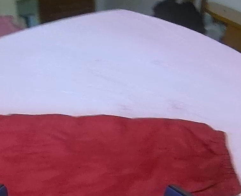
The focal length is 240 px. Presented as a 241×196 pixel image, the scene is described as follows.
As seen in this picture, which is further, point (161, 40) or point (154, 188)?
point (161, 40)

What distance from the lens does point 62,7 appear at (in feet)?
9.242

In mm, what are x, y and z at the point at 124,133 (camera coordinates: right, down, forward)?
(5, 39, 262)

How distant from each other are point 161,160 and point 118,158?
43mm

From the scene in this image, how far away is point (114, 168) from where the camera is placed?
22.3 centimetres

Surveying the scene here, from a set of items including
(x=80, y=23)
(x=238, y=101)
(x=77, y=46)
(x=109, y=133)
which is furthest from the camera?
(x=80, y=23)

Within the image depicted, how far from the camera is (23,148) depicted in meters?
0.239

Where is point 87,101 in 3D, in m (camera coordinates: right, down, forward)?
(-0.046, 0.005, 0.325)

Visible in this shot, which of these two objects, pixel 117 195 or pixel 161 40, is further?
pixel 161 40

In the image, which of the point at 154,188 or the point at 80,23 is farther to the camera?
the point at 80,23

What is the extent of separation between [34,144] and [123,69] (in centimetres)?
21.2

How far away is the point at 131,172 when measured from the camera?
0.713ft

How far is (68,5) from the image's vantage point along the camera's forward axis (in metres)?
2.857

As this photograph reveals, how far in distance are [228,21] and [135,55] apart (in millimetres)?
1146

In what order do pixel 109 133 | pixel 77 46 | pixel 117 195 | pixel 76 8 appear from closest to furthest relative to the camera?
pixel 117 195
pixel 109 133
pixel 77 46
pixel 76 8

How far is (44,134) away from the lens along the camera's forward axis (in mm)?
259

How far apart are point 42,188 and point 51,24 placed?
1.717ft

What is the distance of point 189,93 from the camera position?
0.349m

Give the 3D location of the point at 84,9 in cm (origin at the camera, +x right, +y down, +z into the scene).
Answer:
(-44.9, -119.5, 302.2)

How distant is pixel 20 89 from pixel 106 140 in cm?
18.2

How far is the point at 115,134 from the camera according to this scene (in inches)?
10.29

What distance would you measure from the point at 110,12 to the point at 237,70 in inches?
17.23

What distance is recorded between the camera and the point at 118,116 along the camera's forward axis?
0.290 meters
